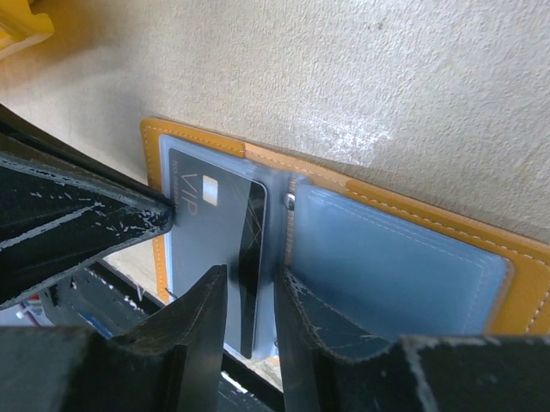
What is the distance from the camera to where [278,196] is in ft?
0.43

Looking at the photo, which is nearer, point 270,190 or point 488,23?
point 488,23

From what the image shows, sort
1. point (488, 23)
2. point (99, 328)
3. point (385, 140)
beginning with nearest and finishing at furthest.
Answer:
1. point (488, 23)
2. point (385, 140)
3. point (99, 328)

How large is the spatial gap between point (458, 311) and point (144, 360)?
0.09 m

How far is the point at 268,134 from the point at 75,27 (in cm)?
11.9

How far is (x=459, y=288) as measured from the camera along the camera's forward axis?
0.10 m

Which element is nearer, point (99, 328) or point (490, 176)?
point (490, 176)

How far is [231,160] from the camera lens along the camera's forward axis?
13.8 cm

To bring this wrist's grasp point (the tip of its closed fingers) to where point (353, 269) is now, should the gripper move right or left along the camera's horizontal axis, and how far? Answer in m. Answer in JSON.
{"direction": "right", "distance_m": 0.036}

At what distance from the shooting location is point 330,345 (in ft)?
0.24

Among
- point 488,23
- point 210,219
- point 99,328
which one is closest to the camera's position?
point 488,23

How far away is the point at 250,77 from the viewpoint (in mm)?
127

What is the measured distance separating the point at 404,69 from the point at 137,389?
93 mm

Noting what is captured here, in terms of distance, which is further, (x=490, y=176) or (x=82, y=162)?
(x=82, y=162)

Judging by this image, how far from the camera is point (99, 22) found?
161 mm

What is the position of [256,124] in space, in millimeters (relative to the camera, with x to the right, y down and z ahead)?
(-7, -29, 132)

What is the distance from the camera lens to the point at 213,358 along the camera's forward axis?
9.3 centimetres

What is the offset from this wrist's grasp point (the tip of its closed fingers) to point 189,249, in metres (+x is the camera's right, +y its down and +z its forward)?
(-0.028, -0.009, 0.020)

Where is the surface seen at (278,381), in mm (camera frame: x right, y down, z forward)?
(2, 89, 187)

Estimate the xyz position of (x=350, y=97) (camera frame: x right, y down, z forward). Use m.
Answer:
(0.021, -0.031, 0.109)

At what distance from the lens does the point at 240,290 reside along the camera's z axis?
15.5cm

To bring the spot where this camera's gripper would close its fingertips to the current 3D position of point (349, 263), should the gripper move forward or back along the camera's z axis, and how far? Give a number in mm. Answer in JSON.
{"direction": "back", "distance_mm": 24}

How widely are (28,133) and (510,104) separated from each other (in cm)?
14.5

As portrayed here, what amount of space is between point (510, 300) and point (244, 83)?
0.10 meters

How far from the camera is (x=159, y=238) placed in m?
0.20

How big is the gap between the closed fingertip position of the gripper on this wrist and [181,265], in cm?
4.4

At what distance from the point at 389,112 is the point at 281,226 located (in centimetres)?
5.5
